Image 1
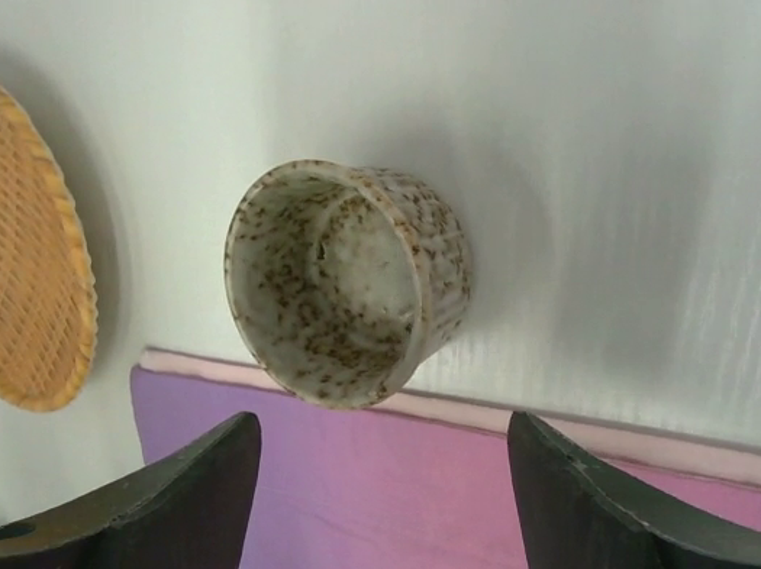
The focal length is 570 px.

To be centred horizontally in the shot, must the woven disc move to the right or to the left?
right
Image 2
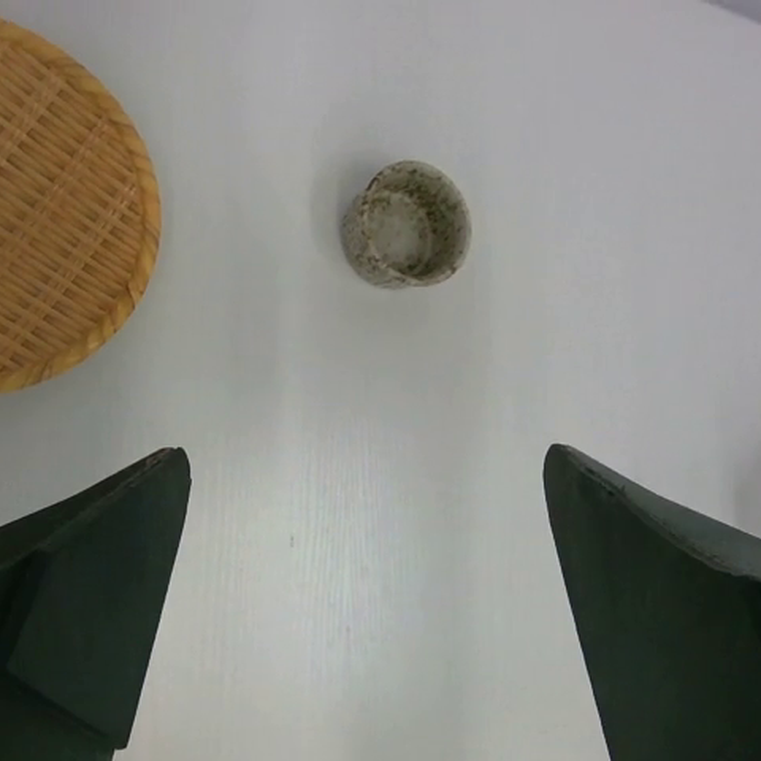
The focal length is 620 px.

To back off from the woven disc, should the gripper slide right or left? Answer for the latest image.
right
